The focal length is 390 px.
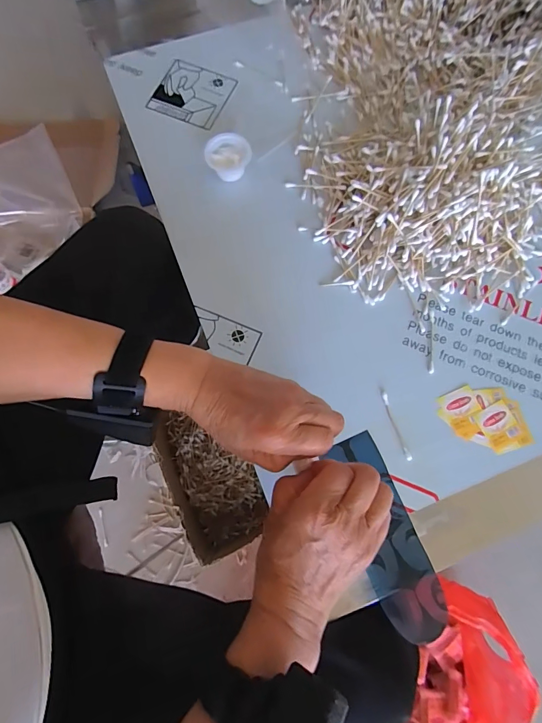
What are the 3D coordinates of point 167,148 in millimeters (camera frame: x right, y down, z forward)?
(-130, -265, 486)

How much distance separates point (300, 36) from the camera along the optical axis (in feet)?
1.725

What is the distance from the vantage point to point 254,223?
1.519 feet

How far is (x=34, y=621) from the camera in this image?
266 mm

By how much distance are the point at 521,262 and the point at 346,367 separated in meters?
0.234

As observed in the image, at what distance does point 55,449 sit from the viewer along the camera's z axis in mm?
386

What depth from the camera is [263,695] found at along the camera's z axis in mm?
214

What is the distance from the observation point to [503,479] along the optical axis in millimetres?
399

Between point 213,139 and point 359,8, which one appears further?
point 359,8

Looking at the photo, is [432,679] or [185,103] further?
[432,679]

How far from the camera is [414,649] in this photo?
359 millimetres

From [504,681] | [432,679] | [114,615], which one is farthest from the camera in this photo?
[432,679]

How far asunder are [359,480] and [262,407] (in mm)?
90

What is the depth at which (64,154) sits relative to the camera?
3.375ft

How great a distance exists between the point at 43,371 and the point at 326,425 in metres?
0.204

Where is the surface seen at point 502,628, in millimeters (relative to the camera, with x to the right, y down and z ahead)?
(349, 401, 587)

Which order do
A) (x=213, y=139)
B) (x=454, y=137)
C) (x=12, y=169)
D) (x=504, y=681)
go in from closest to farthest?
1. (x=454, y=137)
2. (x=213, y=139)
3. (x=504, y=681)
4. (x=12, y=169)

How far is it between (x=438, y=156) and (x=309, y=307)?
7.81 inches

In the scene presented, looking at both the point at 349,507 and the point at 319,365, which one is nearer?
the point at 349,507

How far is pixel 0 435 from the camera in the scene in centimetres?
36.3

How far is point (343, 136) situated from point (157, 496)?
721 mm

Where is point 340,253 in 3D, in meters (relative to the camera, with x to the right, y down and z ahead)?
(0.080, -0.125, 0.451)

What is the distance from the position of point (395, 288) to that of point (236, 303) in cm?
18.2
